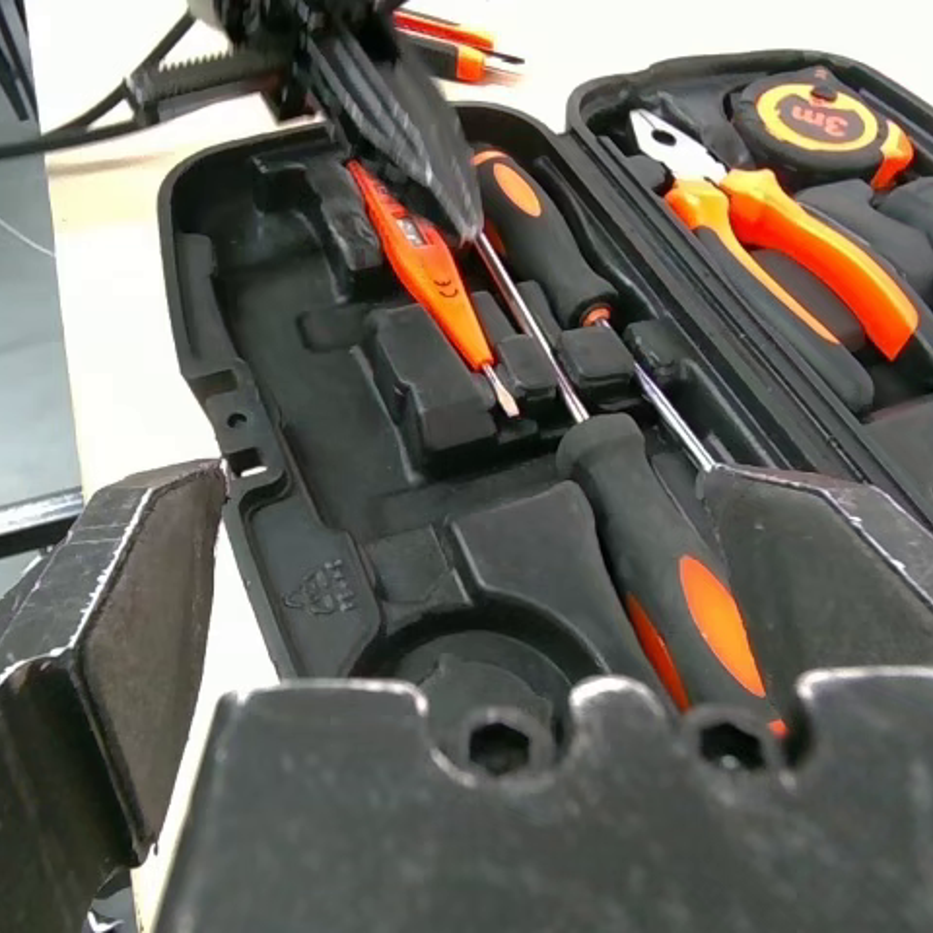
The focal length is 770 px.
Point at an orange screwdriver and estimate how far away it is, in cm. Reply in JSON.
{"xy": [430, 275], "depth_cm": 23.5}
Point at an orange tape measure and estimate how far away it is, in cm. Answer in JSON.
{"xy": [827, 121], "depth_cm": 29.0}
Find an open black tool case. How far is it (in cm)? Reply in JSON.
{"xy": [288, 523], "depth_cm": 18.4}
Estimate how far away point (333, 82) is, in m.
0.243
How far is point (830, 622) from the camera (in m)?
0.074
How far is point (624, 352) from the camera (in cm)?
22.1
